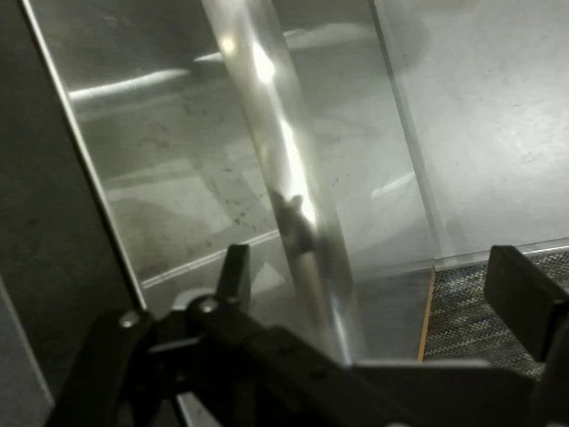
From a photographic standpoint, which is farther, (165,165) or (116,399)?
(165,165)

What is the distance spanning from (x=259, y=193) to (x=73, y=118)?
11.6 cm

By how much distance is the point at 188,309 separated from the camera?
0.116m

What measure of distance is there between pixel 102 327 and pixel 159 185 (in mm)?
81

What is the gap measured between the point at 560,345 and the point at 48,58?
0.543ft

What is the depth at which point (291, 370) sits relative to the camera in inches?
3.38

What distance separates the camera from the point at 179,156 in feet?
0.634

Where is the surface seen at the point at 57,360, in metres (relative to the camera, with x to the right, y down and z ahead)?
(-0.065, 0.042, 0.125)

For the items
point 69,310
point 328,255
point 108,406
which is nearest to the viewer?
point 108,406

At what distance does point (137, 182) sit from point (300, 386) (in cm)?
11.3

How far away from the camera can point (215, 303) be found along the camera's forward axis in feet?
0.386

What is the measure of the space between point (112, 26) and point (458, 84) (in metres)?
0.794

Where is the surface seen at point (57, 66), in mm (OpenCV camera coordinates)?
(-75, -49, 145)

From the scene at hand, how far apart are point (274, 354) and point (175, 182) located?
0.115 metres

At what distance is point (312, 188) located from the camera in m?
0.168

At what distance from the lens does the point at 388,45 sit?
33.74 inches

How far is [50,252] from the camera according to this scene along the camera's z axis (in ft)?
0.426

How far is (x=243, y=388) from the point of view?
96 millimetres

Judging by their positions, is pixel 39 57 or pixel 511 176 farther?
pixel 511 176

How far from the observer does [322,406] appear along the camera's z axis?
0.077 metres

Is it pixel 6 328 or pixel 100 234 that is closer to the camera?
pixel 6 328

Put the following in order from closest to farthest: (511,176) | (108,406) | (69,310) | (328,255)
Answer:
(108,406)
(69,310)
(328,255)
(511,176)

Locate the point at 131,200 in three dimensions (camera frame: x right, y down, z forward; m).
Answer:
(-0.057, -0.005, 0.164)
